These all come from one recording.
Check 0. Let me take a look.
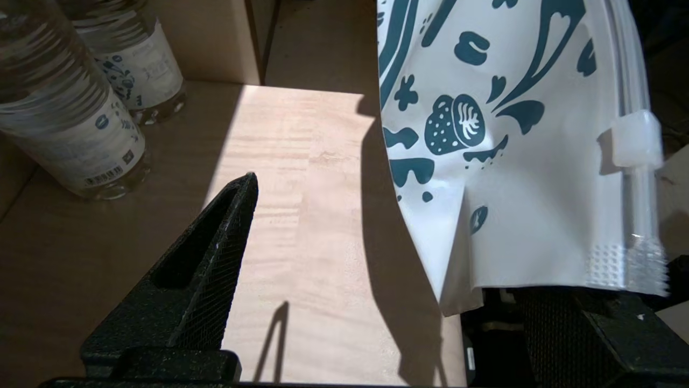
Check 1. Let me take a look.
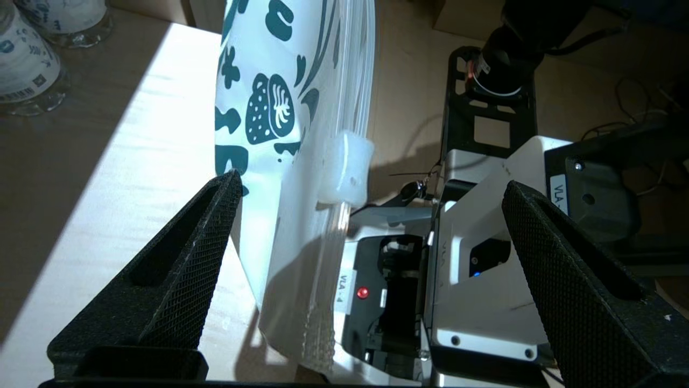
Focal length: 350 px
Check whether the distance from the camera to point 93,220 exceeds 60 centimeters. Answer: no
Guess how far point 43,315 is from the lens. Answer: roughly 25.7 centimeters
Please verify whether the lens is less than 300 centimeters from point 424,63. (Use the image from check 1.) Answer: yes
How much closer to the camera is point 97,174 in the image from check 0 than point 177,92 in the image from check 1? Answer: 9.4 centimeters
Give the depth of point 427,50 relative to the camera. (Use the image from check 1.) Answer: roughly 141.5 centimeters
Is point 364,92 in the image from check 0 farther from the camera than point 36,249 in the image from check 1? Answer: yes
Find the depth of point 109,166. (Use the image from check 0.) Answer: roughly 25.0 centimeters
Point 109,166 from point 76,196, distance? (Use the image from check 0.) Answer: roughly 5.9 centimeters
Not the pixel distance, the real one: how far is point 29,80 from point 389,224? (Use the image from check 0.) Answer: roughly 23.9 centimeters
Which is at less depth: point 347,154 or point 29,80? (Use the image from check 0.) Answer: point 29,80
